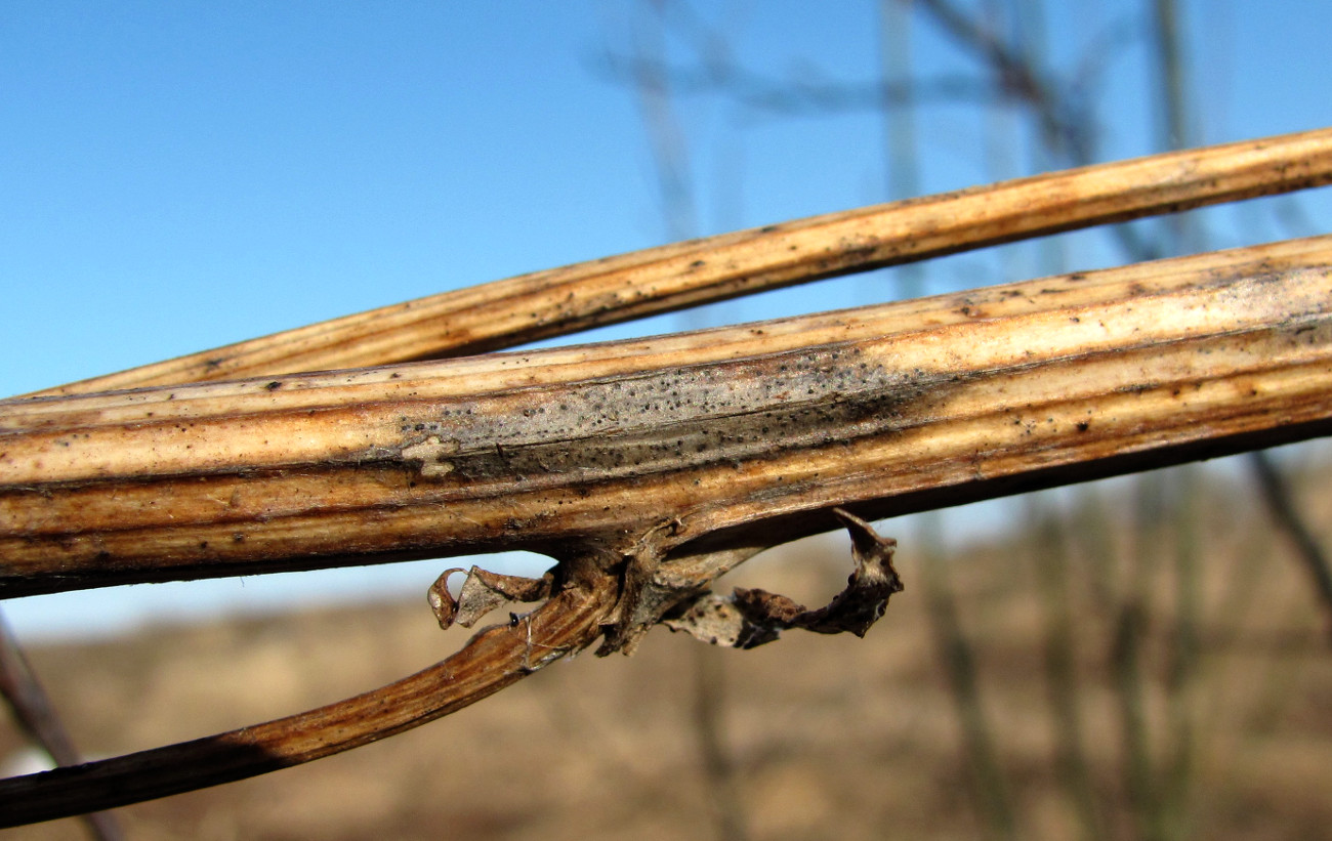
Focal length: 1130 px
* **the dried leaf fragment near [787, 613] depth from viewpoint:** 6.9 centimeters
